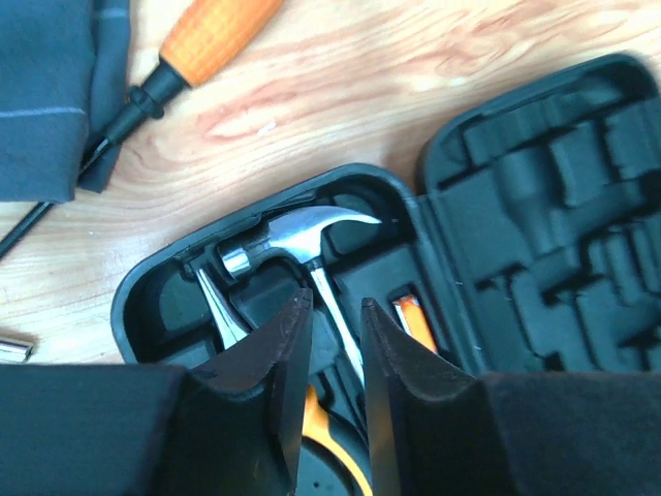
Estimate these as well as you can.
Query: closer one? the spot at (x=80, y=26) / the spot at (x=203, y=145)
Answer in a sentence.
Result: Of the spot at (x=80, y=26) and the spot at (x=203, y=145), nearest the camera position is the spot at (x=80, y=26).
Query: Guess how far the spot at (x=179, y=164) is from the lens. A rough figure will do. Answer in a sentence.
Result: The camera is separated from the spot at (x=179, y=164) by 194 mm.
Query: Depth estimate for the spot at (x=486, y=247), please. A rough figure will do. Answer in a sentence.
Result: Along the camera's viewing axis, the spot at (x=486, y=247) is 215 mm out.
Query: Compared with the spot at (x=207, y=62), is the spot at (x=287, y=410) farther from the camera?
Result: no
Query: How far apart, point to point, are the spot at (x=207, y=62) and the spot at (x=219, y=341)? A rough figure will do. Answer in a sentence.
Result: The distance from the spot at (x=207, y=62) to the spot at (x=219, y=341) is 124 mm.
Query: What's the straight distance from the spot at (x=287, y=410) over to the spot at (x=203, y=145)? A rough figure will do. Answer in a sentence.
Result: The spot at (x=287, y=410) and the spot at (x=203, y=145) are 147 mm apart.
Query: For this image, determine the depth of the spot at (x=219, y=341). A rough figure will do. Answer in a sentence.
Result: In camera coordinates, the spot at (x=219, y=341) has a depth of 187 mm.
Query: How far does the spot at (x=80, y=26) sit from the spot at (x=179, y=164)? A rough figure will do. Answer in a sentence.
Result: The estimated distance from the spot at (x=80, y=26) to the spot at (x=179, y=164) is 65 mm.
